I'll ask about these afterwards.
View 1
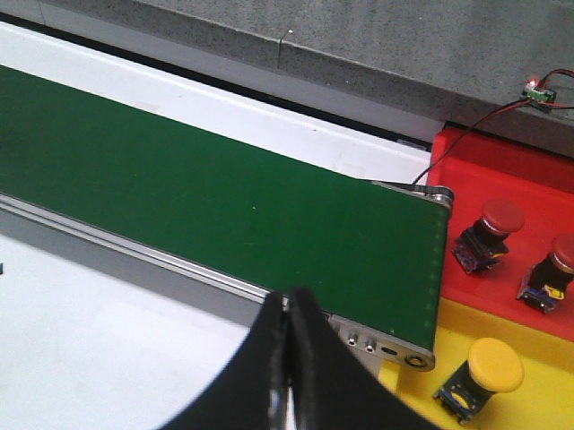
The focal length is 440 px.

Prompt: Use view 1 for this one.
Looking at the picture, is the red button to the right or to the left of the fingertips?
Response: right

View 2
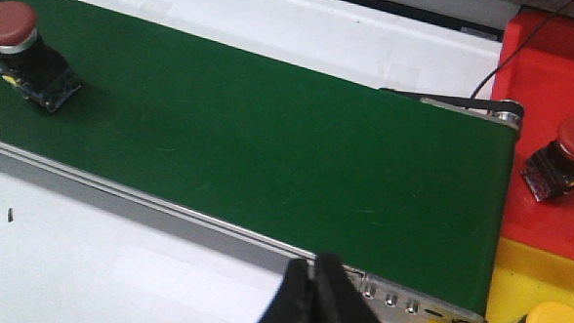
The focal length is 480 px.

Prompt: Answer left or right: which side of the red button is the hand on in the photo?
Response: right

